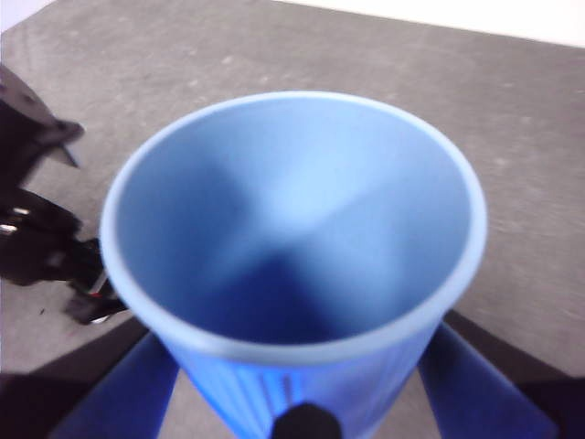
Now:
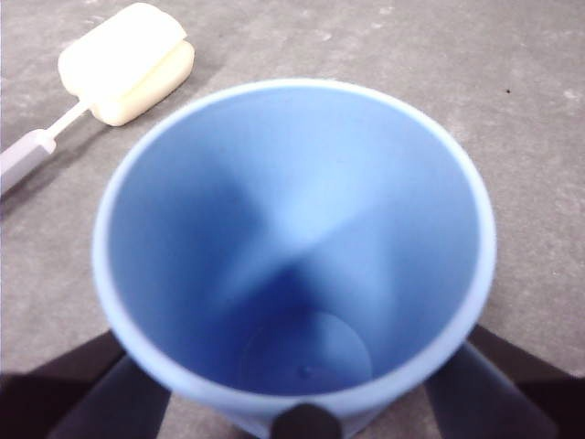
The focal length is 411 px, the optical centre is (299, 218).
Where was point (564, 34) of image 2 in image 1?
[506, 121]
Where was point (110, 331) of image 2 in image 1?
on the gripper
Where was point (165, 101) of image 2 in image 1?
hidden
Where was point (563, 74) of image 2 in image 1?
[500, 151]
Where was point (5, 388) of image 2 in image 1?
on the gripper
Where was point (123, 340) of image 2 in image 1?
on the gripper
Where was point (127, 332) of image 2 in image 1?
on the gripper
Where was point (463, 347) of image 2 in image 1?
on the gripper
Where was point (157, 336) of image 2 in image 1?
on the gripper
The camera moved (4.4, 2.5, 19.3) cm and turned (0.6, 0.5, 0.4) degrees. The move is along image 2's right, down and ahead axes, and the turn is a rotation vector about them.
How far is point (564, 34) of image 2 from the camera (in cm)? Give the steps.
In image 1: (506, 121)
Lens distortion: small
Corrected for the turn = (506, 121) rotated by (-0.6, -0.5, -0.4) degrees = (500, 125)
Shift in y = 125 − 34 = 91 px
Pixels from centre = 125 − 218 = -93 px
Depth = (focal length × move down − pixels from centre × move ahead) ÷ shift = (411 × 2.5 − (-93) × 19.3) ÷ 91 = (1027.5 − (-1794.9)) ÷ 91 = 2822.4 ÷ 91 = 31.0 cm
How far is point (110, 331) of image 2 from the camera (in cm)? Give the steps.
In image 1: it moves with the camera, so can't triangulate
Estimated depth ≈ 10.1 cm
